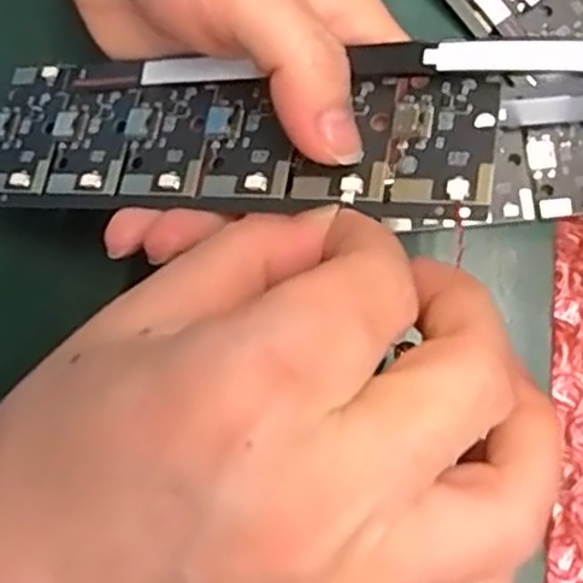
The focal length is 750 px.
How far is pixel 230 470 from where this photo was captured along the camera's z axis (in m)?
0.100

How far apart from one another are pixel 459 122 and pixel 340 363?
0.069 metres

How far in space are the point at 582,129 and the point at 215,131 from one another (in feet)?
0.350

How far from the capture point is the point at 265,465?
10.1 centimetres

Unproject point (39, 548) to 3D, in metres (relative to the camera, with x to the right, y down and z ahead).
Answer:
(-0.036, 0.036, 0.112)

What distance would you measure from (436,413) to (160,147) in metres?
0.103

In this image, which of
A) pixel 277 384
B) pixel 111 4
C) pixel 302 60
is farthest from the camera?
pixel 111 4

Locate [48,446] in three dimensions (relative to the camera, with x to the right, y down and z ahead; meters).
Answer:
(-0.034, 0.022, 0.111)

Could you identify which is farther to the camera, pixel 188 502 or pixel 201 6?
pixel 201 6

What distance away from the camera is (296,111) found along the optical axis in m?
0.150

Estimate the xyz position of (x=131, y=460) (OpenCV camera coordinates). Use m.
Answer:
(-0.021, 0.023, 0.104)

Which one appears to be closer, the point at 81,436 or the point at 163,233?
the point at 81,436

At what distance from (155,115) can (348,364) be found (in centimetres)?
10.0

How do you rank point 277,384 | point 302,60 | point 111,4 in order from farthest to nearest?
point 111,4 → point 302,60 → point 277,384

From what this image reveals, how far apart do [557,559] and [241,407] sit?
0.421 feet

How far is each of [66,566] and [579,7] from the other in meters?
0.199

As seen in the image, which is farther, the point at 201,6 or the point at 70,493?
the point at 201,6

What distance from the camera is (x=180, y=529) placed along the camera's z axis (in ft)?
0.340

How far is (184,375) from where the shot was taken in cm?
10.3

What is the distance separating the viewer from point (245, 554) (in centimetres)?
10.6

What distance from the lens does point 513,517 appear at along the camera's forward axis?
112mm

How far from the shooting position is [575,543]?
7.52 inches

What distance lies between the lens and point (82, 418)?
4.31 inches
